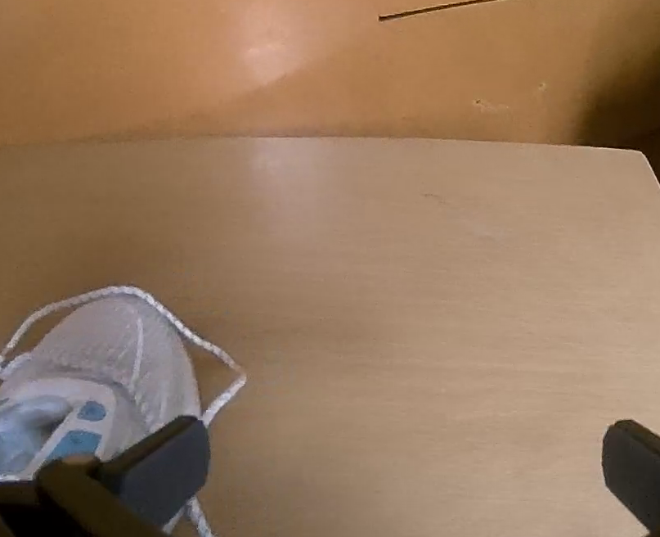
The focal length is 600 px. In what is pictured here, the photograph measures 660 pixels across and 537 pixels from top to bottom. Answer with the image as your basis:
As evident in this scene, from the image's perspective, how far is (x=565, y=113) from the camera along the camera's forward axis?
2.331 feet

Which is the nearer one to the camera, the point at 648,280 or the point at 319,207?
the point at 648,280

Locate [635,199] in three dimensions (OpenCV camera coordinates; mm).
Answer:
(219, -51, 403)

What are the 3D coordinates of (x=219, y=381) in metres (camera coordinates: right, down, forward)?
(-0.059, 0.059, 0.316)

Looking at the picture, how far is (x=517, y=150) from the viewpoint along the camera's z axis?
463mm

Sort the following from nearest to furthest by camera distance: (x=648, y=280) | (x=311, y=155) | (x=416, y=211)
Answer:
(x=648, y=280)
(x=416, y=211)
(x=311, y=155)

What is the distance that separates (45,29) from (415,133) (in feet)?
1.267

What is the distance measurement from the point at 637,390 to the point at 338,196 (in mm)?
241

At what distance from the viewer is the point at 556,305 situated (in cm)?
33.3

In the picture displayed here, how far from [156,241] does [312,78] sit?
230 millimetres

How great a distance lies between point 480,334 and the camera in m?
0.323

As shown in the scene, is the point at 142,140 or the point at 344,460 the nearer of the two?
the point at 344,460

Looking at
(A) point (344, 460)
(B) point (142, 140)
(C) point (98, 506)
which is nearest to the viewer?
(C) point (98, 506)

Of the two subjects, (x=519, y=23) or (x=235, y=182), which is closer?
(x=235, y=182)

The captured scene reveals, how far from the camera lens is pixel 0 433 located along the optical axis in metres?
0.223

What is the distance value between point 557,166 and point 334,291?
210 millimetres

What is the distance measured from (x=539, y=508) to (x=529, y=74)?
541 millimetres

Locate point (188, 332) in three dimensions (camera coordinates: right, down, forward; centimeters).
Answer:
(-7.5, 3.3, 31.7)

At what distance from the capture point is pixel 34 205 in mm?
466

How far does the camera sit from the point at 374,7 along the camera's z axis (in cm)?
52.8

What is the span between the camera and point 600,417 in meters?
0.272

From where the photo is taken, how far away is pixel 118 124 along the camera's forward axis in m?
0.534

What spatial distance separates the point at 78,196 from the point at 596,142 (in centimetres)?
65.4
